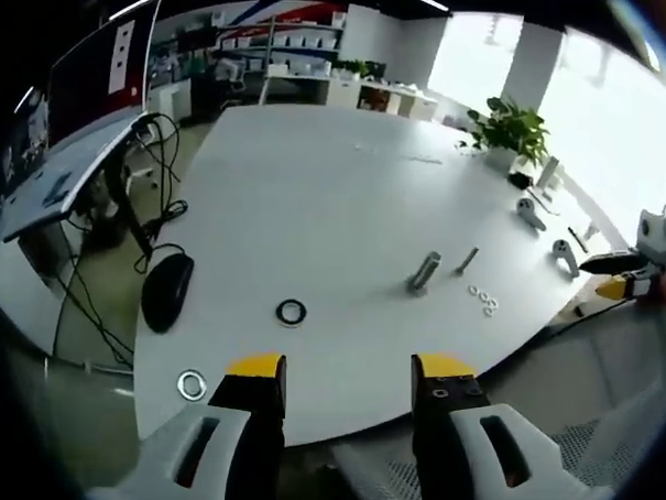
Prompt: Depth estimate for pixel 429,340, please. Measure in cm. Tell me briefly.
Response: It's about 25.3 centimetres away.

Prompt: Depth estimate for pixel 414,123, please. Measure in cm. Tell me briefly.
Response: It's about 101.2 centimetres away.

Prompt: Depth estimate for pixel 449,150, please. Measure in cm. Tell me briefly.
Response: It's about 80.3 centimetres away.

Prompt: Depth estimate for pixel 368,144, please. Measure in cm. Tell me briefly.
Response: It's about 65.2 centimetres away.

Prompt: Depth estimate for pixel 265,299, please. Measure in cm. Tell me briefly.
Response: It's about 26.7 centimetres away.

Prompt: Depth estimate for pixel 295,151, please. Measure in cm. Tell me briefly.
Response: It's about 54.8 centimetres away.

